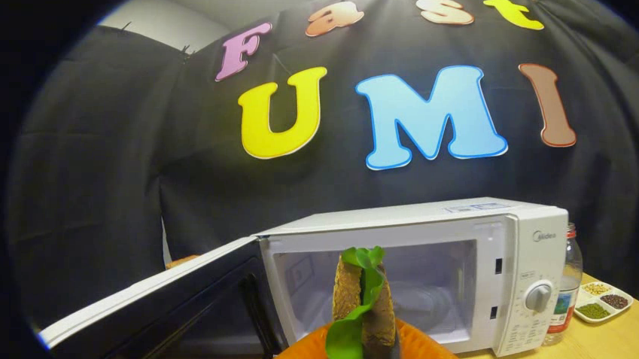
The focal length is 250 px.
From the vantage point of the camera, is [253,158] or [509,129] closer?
[509,129]

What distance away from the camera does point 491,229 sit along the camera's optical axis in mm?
212

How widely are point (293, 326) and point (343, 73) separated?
697 millimetres

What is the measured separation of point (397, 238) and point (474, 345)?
0.716 feet

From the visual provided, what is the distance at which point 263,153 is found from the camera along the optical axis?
0.699 meters

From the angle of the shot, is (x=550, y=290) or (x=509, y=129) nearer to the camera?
(x=550, y=290)

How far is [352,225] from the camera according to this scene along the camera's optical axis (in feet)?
0.922

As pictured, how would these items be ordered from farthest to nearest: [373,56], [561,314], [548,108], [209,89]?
1. [209,89]
2. [373,56]
3. [548,108]
4. [561,314]

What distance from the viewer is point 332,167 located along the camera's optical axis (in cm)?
62.1

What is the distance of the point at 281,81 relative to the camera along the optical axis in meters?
0.733

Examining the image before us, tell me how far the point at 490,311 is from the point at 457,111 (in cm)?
49.4

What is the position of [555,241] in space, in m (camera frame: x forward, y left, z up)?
(0.160, -0.241, -0.060)

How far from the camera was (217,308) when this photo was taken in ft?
0.598

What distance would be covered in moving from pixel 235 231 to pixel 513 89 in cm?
91.4

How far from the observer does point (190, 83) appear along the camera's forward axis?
3.119 feet

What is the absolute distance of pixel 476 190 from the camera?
0.474m

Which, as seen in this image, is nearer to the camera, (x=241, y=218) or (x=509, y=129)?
(x=509, y=129)

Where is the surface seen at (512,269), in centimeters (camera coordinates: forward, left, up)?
(18.1, -19.9, -10.0)

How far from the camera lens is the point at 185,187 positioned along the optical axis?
0.816 m

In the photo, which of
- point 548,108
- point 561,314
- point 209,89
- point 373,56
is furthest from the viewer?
point 209,89

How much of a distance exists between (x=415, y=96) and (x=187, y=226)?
2.821ft

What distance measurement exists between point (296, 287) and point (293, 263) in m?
0.043

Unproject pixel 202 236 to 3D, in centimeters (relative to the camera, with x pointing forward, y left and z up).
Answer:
(77.1, 41.6, -20.3)
